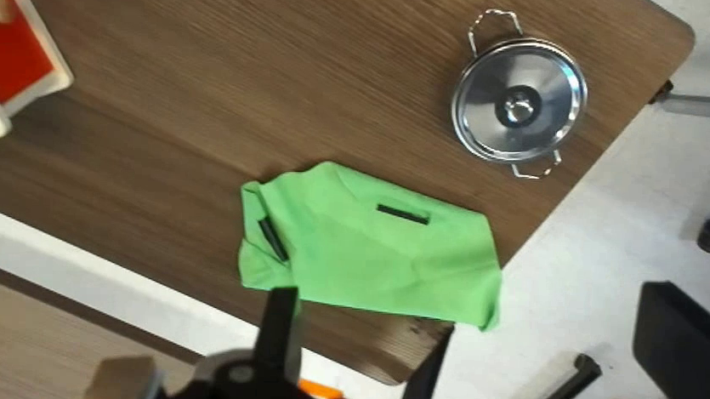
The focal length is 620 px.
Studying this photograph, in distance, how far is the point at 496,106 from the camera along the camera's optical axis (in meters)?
0.484

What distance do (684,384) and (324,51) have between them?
0.415 m

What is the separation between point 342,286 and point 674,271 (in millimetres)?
1032

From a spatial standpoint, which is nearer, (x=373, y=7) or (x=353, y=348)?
(x=373, y=7)

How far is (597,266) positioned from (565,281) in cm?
7.7

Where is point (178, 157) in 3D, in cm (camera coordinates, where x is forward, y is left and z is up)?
(56.7, 15.8, 3.7)

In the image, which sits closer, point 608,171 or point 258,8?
point 258,8

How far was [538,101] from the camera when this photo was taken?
18.63 inches

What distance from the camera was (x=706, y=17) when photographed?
108.6 cm

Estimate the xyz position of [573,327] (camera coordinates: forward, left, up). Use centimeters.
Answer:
(145.0, -51.7, -30.2)

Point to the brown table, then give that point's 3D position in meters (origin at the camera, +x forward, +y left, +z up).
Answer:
(230, 44), at (0.512, 0.100, 0.123)

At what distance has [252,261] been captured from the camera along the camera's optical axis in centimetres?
60.4

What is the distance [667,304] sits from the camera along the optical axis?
5.68 inches

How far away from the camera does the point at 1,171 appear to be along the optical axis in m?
0.593

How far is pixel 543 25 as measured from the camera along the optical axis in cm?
47.7

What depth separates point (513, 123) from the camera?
0.485m

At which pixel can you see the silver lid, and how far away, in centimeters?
(536,128), 48.2 centimeters

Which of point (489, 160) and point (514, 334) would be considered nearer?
point (489, 160)

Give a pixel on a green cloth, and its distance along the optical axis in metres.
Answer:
(373, 247), 0.586 metres

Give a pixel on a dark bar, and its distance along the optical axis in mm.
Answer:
[423, 384], 682 mm

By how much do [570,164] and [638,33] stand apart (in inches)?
4.47
